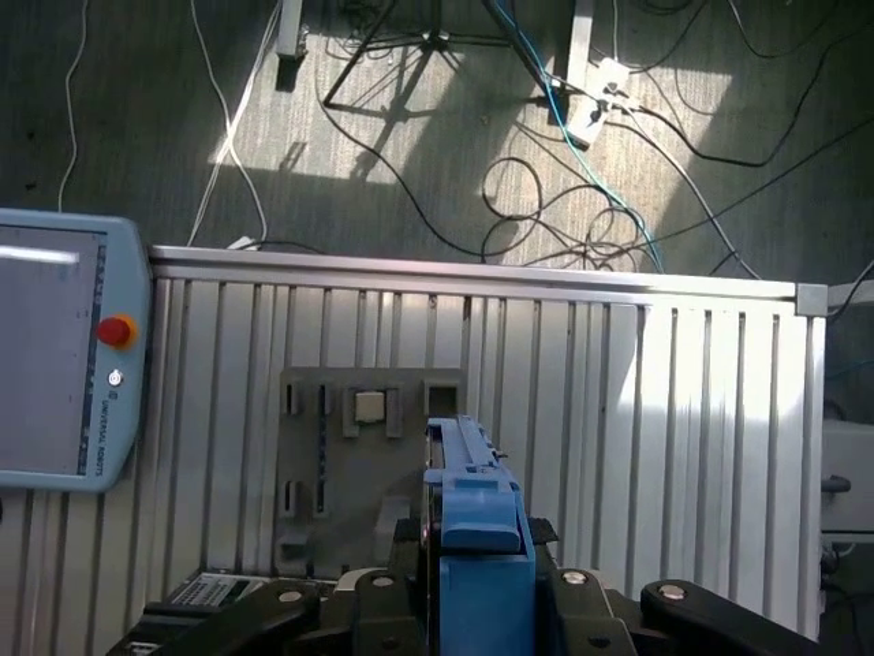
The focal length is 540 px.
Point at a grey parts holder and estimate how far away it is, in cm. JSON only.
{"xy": [307, 453], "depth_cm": 59.9}
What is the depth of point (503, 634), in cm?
11.4
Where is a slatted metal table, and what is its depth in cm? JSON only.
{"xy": [683, 412], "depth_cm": 61.9}
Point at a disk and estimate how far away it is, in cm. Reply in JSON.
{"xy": [471, 494], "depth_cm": 13.1}
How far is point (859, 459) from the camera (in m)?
1.07
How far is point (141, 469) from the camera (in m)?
0.61
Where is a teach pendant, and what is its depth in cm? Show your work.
Location: (55, 356)
Endpoints: (75, 213), (75, 491)
Size in pixels = 491 - 213 = 278 px
True size ≈ 29.8 cm
Depth = focal length · true size / size in pixels = 540 · 29.8 / 278 = 57.9 cm
